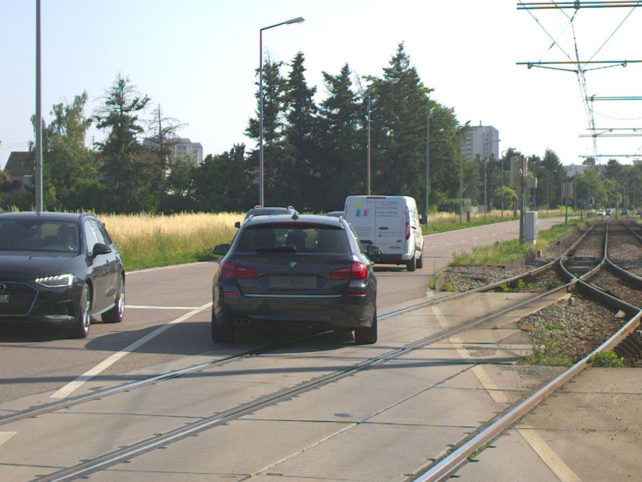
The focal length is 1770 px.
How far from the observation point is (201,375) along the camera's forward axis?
16.1 m

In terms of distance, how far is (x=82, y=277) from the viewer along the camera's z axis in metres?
20.4

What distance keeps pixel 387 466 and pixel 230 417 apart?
8.04ft

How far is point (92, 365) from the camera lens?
55.0ft

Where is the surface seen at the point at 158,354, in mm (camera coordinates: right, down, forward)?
(-1675, 1155, 18146)

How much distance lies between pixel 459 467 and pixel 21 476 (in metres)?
2.57

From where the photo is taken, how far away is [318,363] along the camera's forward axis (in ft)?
56.7

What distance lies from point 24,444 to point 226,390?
338cm

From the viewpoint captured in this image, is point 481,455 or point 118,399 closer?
point 481,455

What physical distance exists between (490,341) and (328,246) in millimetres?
2634

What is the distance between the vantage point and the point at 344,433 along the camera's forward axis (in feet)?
38.9

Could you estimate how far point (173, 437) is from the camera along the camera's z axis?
11819 millimetres

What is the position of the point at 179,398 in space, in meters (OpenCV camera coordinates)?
(-1.12, 1.24, 14.00)

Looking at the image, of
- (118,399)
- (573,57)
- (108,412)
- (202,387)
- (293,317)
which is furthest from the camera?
(573,57)

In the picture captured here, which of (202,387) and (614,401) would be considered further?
(202,387)

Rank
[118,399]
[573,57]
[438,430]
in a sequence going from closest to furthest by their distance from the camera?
[438,430] → [118,399] → [573,57]

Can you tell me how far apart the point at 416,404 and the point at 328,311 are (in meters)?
4.92

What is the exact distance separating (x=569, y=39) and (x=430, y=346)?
31.9 meters

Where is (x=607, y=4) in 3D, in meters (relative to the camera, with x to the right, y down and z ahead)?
(8.04, -6.58, 49.78)

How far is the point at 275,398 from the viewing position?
14.2 m

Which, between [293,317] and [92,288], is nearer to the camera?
[293,317]

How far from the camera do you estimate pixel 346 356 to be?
1818cm

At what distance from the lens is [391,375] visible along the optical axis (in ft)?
52.8
